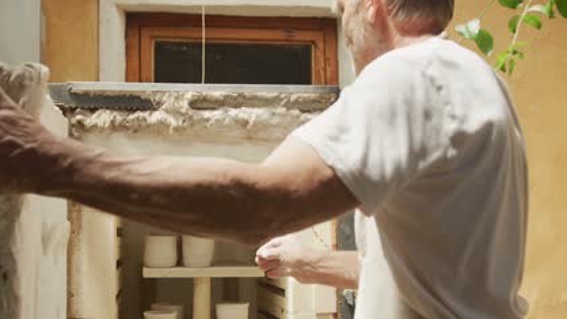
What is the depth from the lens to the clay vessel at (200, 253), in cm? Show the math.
Edges: (181, 250), (214, 250)
Real span across the view ~ 10.6 cm
Span in the image = 214 - 181 = 33 px
Focal length ~ 650 px
Distance from the camera = focal length * real span / span in the image = 650 * 10.6 / 33 = 208.8 cm
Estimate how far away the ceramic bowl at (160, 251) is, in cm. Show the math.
Edges: (143, 251), (177, 251)
Real span across the view ~ 10.9 cm
Span in the image = 177 - 143 = 34 px
Distance from the camera = focal length * real span / span in the image = 650 * 10.9 / 34 = 208.4 cm
